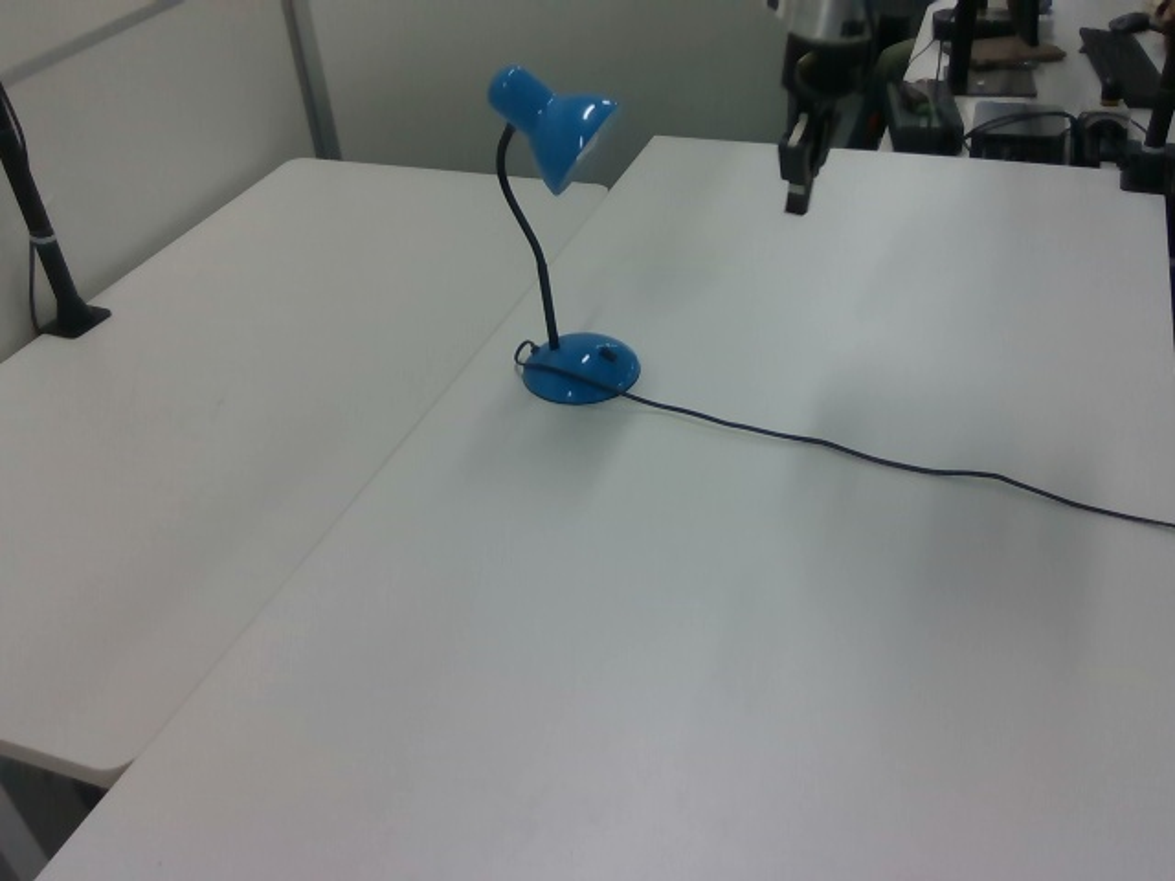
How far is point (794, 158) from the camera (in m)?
1.092
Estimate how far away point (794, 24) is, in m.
1.041
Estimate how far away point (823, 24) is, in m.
1.022
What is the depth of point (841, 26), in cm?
102.0
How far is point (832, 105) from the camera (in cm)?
112.2
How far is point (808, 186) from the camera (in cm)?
114.1
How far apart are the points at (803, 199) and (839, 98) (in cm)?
11.6
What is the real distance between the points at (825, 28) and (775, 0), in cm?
9.0
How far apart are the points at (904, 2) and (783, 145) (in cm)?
19.7
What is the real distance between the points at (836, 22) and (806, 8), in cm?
3.0
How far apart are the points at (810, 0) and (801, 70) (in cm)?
6.5
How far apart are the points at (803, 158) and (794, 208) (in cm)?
8.0
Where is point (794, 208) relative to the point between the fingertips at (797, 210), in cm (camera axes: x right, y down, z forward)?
-0.7, 0.1, -1.5
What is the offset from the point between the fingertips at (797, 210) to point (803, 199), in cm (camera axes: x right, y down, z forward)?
0.2, -0.7, -1.9
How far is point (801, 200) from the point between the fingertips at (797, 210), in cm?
2.4
